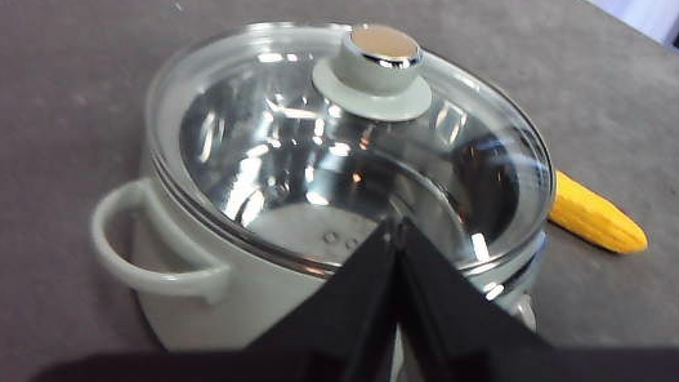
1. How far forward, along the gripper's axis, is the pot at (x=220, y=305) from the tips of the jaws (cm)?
12.1 cm along the approach axis.
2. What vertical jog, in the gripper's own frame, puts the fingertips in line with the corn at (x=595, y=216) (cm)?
You'd move 18.5 cm down.
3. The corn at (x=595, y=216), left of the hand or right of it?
From what I can see, right.
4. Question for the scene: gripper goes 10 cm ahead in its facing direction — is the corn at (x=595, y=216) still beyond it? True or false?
true
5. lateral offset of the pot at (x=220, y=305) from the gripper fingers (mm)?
Best guess: 83 mm to the left.
